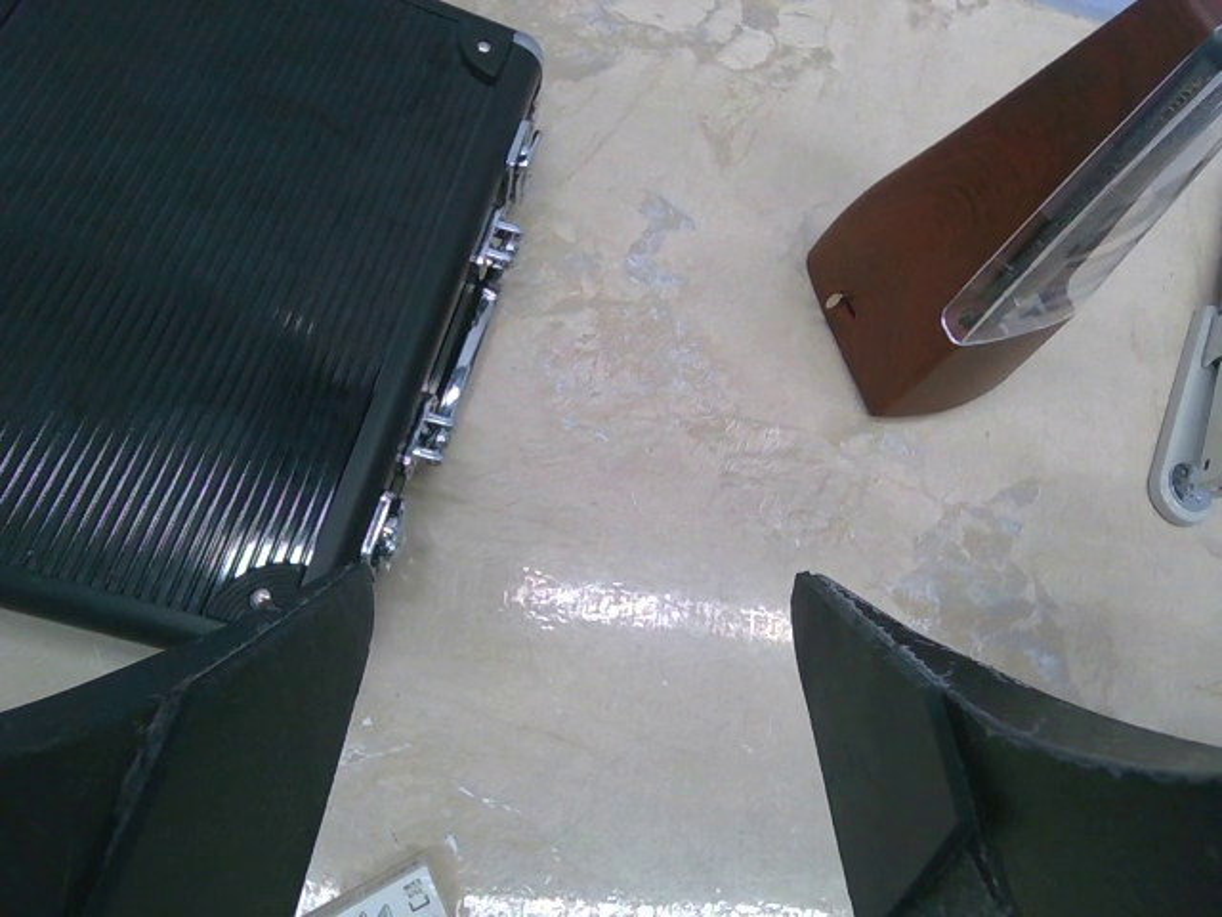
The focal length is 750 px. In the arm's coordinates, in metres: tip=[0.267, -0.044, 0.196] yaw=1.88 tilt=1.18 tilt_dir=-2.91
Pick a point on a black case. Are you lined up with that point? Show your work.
Black case: pixel (260, 239)
Going straight down, the gripper lands at: (513, 657)
Error right in the picture ~ -0.107 m
Error up in the picture ~ 0.147 m
Picture right, in the arm's axes = (cos(yaw), sin(yaw)) = (cos(1.88), sin(1.88)) = (-0.304, 0.953)
Picture up, in the arm's axes = (-sin(yaw), cos(yaw)) = (-0.953, -0.304)
Move = error right * picture right + error up * picture up = -0.107 * (-0.304, 0.953) + 0.147 * (-0.953, -0.304) = (-0.108, -0.147) m
Target = tip + move = (0.267, -0.044) + (-0.108, -0.147) = (0.159, -0.191) m
Distance to move = sqrt((-0.108)**2 + (-0.147)**2) = 0.182 m
Lined up (within 0.02 m)? 0.182 >= 0.02, so no
